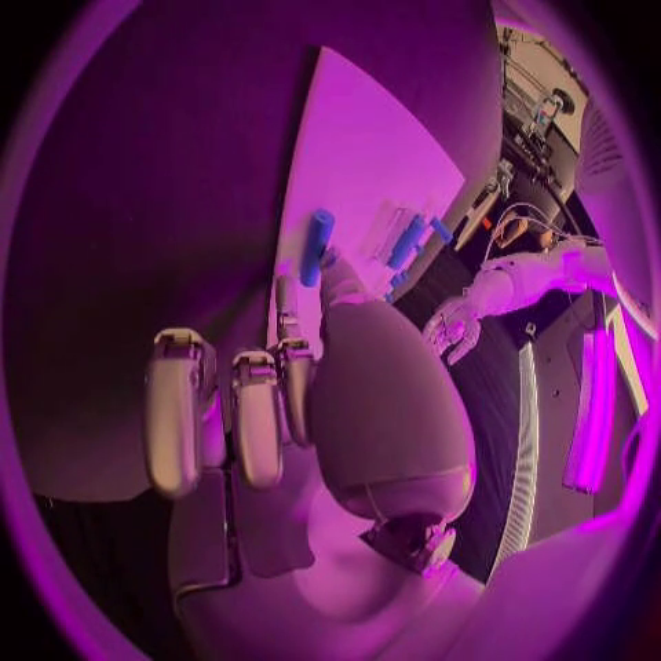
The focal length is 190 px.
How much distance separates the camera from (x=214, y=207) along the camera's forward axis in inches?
2.83

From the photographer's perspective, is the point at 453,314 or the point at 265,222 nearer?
the point at 265,222

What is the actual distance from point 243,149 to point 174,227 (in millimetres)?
43

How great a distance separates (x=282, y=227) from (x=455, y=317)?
46.6cm

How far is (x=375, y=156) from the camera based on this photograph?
110 mm

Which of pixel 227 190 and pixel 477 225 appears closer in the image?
pixel 227 190

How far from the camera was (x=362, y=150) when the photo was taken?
0.328ft

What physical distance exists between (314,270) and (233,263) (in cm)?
5.7

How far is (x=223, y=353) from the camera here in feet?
0.50

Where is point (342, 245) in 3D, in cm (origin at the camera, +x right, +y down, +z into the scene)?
(1.5, -6.3, 16.5)

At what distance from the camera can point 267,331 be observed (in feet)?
0.60

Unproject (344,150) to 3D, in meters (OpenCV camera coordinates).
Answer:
(0.012, -0.088, 0.093)

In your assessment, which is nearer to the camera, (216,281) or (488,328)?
(216,281)

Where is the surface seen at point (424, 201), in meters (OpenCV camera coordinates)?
(0.138, -0.143, 0.212)

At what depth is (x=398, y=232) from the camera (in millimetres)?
188

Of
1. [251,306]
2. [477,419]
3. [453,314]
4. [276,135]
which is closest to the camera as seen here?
[276,135]

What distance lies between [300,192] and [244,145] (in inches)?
1.63

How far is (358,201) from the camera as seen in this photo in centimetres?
13.6

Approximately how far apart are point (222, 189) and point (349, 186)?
8.7 centimetres

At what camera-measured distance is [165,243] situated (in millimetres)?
65

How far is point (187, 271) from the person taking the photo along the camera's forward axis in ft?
0.27

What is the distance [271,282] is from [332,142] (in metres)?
0.09

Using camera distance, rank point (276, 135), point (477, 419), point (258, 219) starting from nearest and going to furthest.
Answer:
1. point (276, 135)
2. point (258, 219)
3. point (477, 419)
